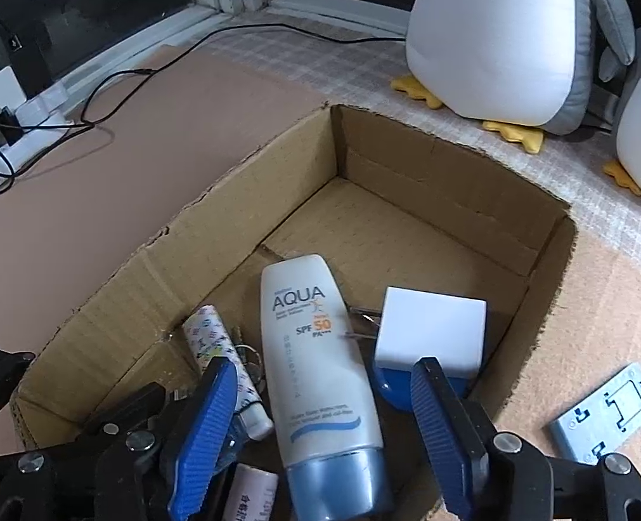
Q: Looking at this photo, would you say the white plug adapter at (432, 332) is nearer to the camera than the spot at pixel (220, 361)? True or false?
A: false
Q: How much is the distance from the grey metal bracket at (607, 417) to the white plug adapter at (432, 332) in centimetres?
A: 12.1
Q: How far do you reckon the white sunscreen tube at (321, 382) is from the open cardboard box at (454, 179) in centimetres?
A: 13.5
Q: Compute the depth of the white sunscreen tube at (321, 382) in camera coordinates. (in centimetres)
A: 16.5
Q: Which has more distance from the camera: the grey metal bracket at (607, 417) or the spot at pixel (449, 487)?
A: grey metal bracket at (607, 417)
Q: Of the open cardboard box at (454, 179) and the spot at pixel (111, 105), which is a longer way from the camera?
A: spot at pixel (111, 105)
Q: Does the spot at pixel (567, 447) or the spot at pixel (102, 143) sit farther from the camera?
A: spot at pixel (102, 143)
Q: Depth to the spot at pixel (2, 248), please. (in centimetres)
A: 28.1
